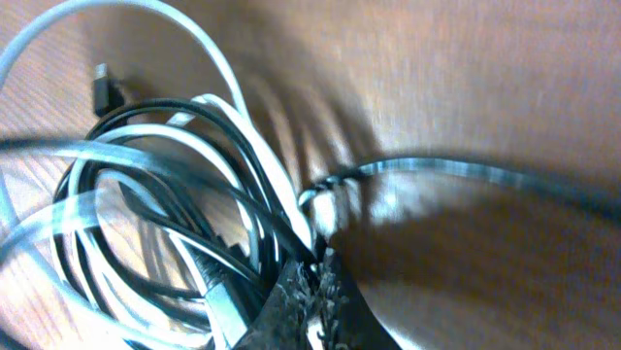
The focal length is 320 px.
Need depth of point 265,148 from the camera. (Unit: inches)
About 4.3 in from the camera.

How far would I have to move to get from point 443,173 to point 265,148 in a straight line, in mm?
Estimated: 57 mm.

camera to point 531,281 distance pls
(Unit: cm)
Looks like 7.5 cm.

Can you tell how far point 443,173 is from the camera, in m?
The camera is 0.084 m from point 443,173.

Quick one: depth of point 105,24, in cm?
Approximately 16.4 cm.

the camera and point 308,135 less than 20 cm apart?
yes

